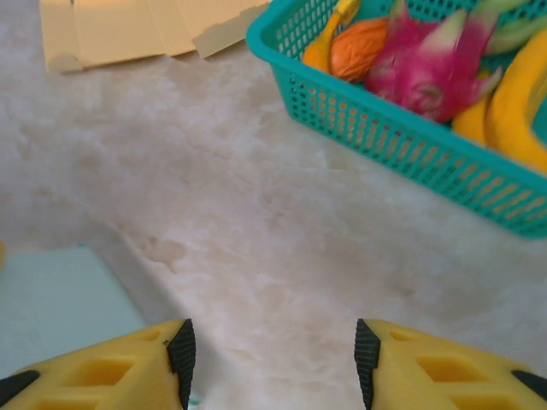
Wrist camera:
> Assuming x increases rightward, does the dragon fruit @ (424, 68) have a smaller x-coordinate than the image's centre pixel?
no
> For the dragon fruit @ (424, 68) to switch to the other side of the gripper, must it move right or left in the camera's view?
left
